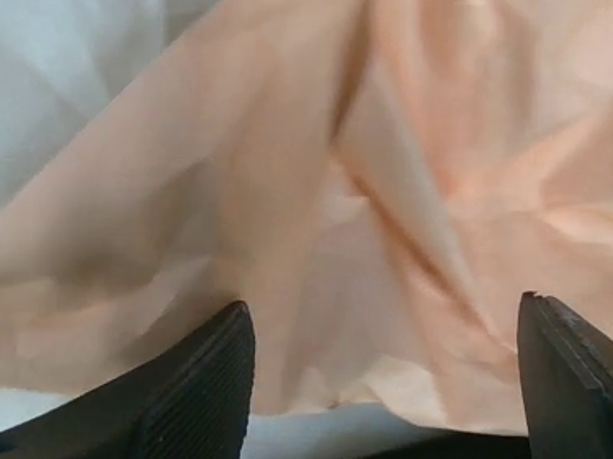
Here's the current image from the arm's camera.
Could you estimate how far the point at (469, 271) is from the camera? The point at (469, 271) sits about 17.9 cm away.
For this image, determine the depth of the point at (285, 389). Close to 18.0 cm.
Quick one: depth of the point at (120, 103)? Estimated at 15.2 cm.
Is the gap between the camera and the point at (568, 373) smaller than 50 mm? no
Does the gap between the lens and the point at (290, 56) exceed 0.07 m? yes
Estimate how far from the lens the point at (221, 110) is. Around 15.7 cm.
